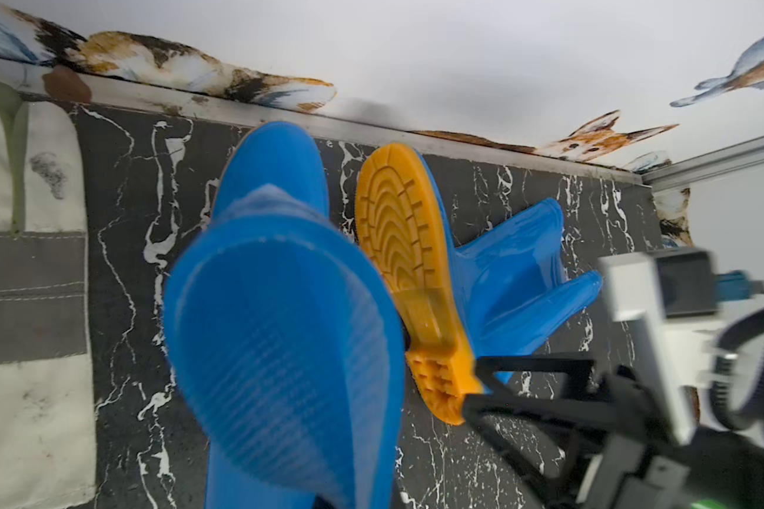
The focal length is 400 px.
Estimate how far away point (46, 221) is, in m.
0.251
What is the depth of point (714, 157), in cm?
61.7
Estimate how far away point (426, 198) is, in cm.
30.1
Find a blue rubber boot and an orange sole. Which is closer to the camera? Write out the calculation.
Blue rubber boot: at (483, 297), depth ≈ 40.6 cm
Orange sole: at (400, 233), depth ≈ 32.7 cm
Comparison: 32.7 < 40.6
Closer: orange sole
